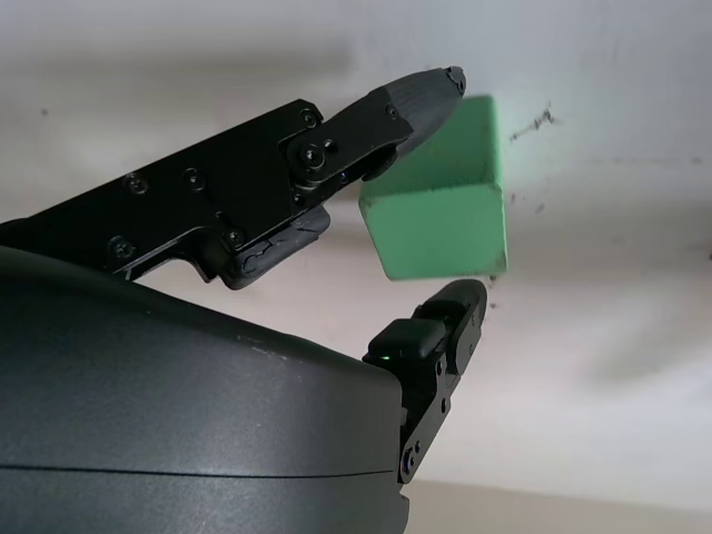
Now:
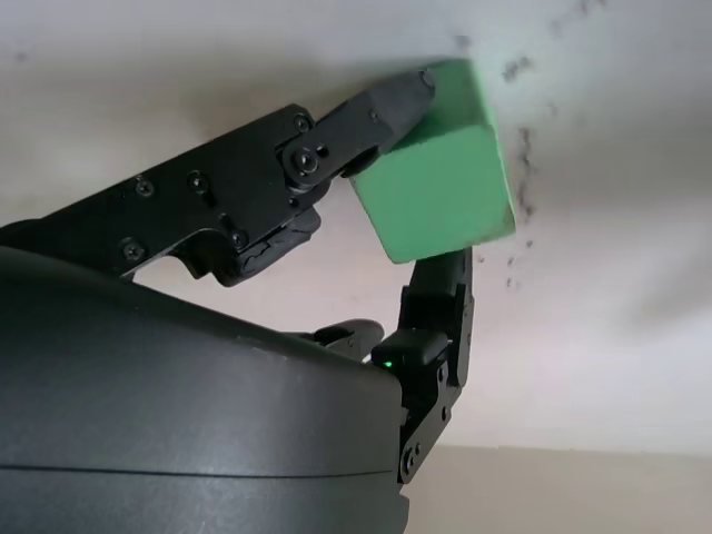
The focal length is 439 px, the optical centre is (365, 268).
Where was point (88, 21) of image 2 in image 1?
[116, 92]
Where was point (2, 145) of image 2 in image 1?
[22, 178]
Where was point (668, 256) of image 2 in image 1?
[626, 331]
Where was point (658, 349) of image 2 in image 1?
[619, 411]
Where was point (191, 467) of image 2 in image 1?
on the gripper
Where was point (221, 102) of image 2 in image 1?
hidden
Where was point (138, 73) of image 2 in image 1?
[154, 136]
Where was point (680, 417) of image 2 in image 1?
[641, 473]
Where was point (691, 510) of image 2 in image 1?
out of view
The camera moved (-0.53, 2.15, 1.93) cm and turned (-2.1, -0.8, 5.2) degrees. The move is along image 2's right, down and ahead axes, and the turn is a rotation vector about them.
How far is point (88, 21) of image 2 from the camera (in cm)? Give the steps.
Match in image 1: (116, 92)
Lens distortion: small
With the camera's turn undone = (116, 92) rotated by (2.1, 0.8, -5.2) degrees = (105, 98)
Disparity in y = 98 − 21 = 77 px
Pixels from centre = 98 − 268 = -170 px
Depth = (focal length × move down − pixels from centre × move ahead) ÷ disparity = (439 × 2.15 − (-170) × 1.93) ÷ 77 = (943.85 − (-328.1)) ÷ 77 = 1271.95 ÷ 77 = 16.5 cm
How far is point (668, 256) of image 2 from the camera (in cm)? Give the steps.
Match in image 1: (626, 331)
Lens distortion: small
With the camera's turn undone = (626, 331) rotated by (2.1, 0.8, -5.2) degrees = (637, 291)
Disparity in y = 291 − 256 = 35 px
Pixels from centre = 291 − 268 = 23 px
Depth = (focal length × move down − pixels from centre × move ahead) ÷ disparity = (439 × 2.15 − 23 × 1.93) ÷ 35 = (943.85 − 44.39) ÷ 35 = 899.46 ÷ 35 = 25.7 cm
